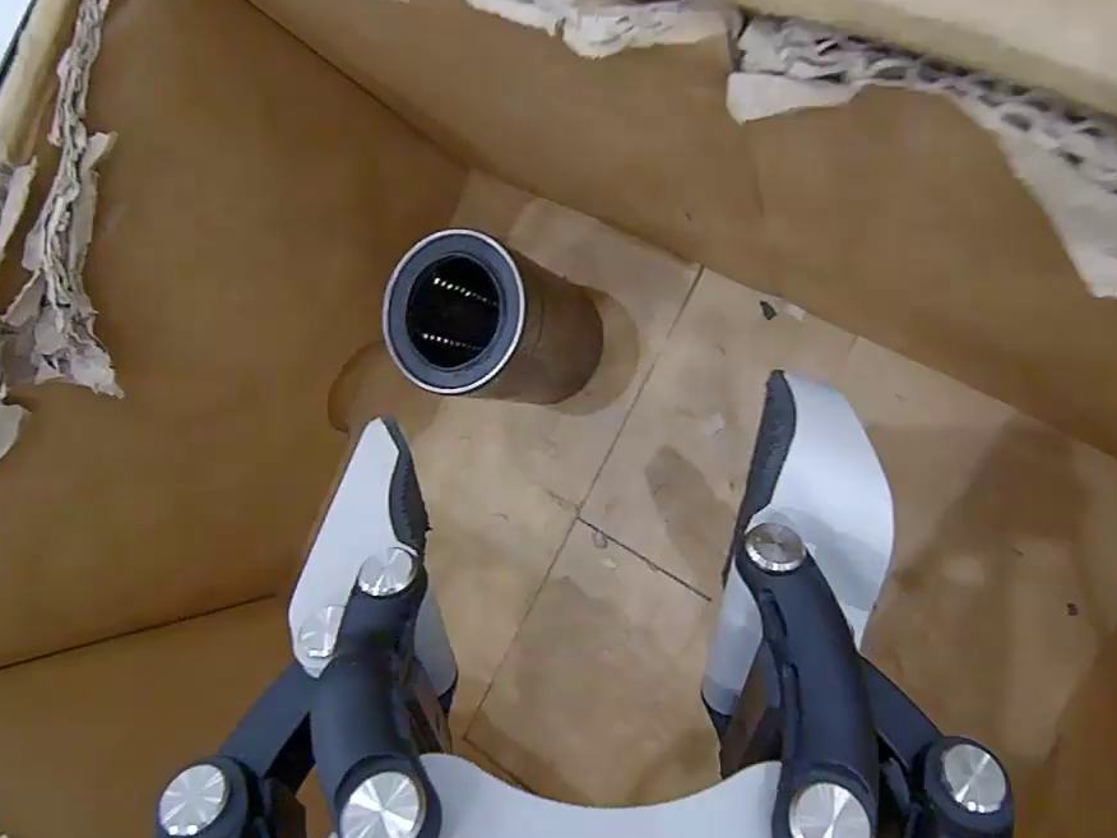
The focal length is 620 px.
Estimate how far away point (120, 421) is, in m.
0.184
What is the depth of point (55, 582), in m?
0.188
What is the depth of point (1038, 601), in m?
0.201
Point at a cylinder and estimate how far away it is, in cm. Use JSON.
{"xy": [452, 297], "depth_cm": 20.2}
